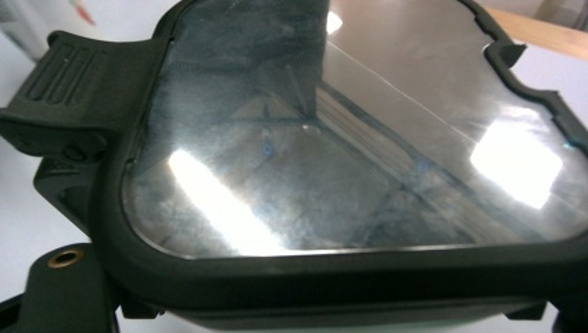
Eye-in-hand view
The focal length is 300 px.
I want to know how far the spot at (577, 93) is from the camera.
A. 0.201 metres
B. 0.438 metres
A
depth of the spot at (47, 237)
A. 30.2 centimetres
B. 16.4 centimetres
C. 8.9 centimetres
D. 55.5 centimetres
B
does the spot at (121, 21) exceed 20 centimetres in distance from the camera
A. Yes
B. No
A
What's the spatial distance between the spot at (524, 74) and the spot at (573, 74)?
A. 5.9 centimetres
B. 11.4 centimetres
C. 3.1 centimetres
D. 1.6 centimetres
C
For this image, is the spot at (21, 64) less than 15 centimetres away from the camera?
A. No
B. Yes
A
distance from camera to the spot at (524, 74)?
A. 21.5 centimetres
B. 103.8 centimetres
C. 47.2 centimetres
A
